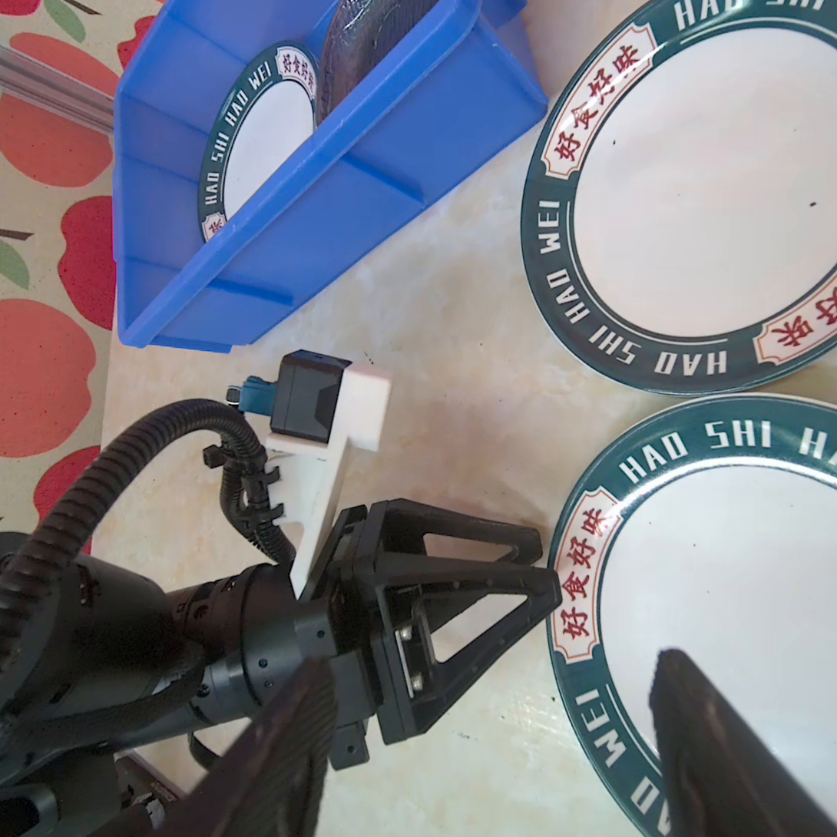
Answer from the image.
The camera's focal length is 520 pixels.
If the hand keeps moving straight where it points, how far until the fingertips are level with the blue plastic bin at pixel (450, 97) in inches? roughly 9.4 inches
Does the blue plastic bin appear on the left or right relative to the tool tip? left
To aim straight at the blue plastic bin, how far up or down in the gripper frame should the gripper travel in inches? 3.7 inches up
